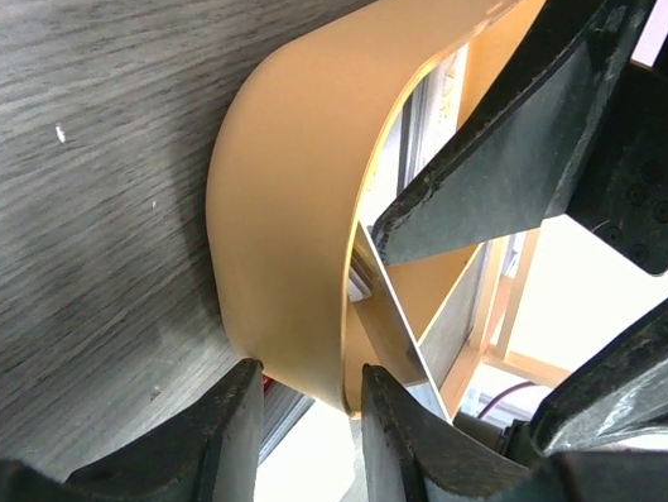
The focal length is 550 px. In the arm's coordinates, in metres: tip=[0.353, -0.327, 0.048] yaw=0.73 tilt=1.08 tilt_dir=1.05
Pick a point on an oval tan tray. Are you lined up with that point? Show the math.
Oval tan tray: at (323, 94)
Where the gripper would land if it went straight down: (224, 333)
Offset right in the image ≈ 0.007 m
Offset up in the image ≈ 0.070 m
Image right, in the arm's axes = (cos(yaw), sin(yaw)) = (cos(0.73), sin(0.73)) = (0.745, 0.667)
Image up, in the arm's axes = (-sin(yaw), cos(yaw)) = (-0.667, 0.745)
Move = offset right · image right + offset up · image up = 0.007 · (0.745, 0.667) + 0.070 · (-0.667, 0.745) = (-0.041, 0.057) m
Target = tip + move = (0.353, -0.327) + (-0.041, 0.057) = (0.312, -0.270) m
Length of the move = √((-0.041)² + 0.057²) = 0.070 m
Lined up (within 0.02 m)? 0.070 ≥ 0.02, so no
